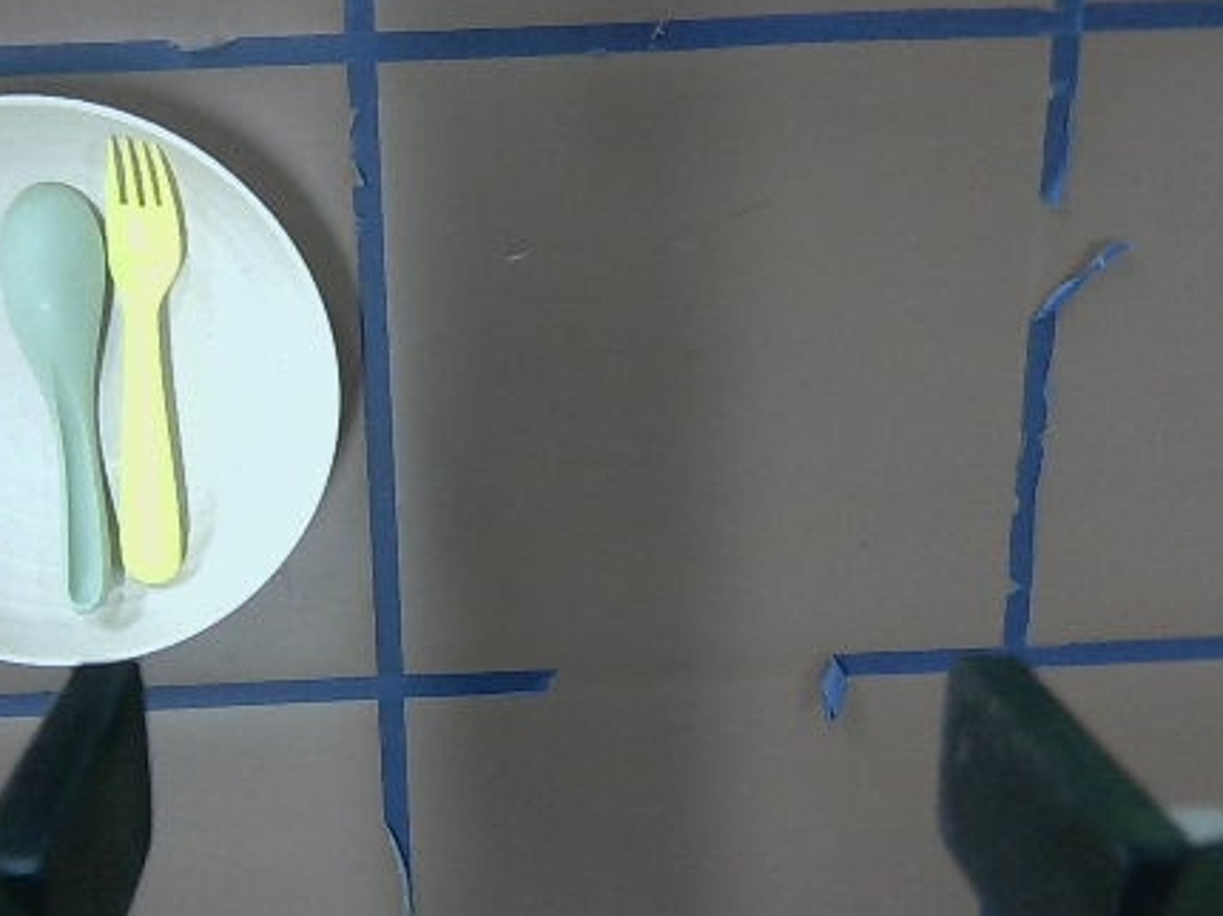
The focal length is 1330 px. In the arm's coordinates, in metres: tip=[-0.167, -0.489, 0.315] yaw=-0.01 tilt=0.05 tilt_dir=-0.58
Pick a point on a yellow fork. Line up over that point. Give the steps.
Yellow fork: at (149, 374)
Spot straight below the gripper: (460, 270)
Error right in the image ≈ -0.108 m
Error up in the image ≈ -0.032 m
Image right, in the arm's axes = (cos(yaw), sin(yaw)) = (cos(-0.01), sin(-0.01)) = (1.000, -0.010)
Image up, in the arm's axes = (-sin(yaw), cos(yaw)) = (0.010, 1.000)
Move = error right × image right + error up × image up = -0.108 × (1.000, -0.010) + (-0.032) × (0.010, 1.000) = (-0.108, -0.031) m
New position = tip + move = (-0.167, -0.489) + (-0.108, -0.031) = (-0.275, -0.520) m
Distance to move = √((-0.108)² + (-0.031)²) = 0.112 m
Lined up before moving (within 0.02 m)? 0.112 ≥ 0.02, so no
